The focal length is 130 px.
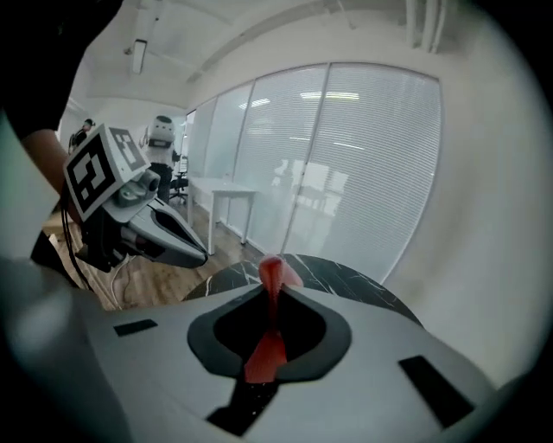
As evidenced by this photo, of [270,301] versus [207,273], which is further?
[207,273]

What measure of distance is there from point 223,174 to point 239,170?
424 millimetres

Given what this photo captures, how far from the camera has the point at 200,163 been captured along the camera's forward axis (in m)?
2.44

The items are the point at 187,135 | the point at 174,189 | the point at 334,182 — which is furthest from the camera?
the point at 187,135

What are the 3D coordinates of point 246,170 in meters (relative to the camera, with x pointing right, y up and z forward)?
(-0.404, 0.668, 1.685)

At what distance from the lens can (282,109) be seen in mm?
1255

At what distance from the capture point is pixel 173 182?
230.1 centimetres

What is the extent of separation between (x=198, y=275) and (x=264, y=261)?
4.371 ft

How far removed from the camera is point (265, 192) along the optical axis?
154.8 cm

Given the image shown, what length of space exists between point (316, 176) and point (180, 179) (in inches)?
109.04

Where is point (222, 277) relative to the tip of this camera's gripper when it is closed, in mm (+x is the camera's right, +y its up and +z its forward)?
(-152, -119, 244)

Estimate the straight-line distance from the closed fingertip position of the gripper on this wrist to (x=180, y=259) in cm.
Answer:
10.8

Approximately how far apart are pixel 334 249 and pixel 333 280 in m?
0.80

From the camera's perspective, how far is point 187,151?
286.1cm

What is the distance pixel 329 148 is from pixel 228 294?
1315mm

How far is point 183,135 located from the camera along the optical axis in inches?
115.74

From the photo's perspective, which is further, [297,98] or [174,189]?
[174,189]

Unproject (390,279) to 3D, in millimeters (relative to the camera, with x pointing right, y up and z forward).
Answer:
(1002, -528, 873)

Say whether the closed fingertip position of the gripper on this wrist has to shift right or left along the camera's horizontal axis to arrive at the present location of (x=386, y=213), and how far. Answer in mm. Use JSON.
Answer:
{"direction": "right", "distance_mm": 900}

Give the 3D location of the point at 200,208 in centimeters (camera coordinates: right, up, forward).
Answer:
(-157.2, 21.0, 245.6)

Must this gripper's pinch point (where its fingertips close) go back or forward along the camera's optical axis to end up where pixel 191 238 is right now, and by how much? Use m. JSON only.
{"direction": "forward", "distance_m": 0.052}

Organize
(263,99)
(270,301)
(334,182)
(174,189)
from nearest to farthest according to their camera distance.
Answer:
(270,301)
(334,182)
(263,99)
(174,189)

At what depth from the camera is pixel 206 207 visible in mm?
2419

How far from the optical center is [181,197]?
8.142 feet

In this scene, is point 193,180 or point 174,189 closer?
point 193,180

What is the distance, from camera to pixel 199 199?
2606 millimetres

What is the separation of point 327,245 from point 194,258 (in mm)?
1240
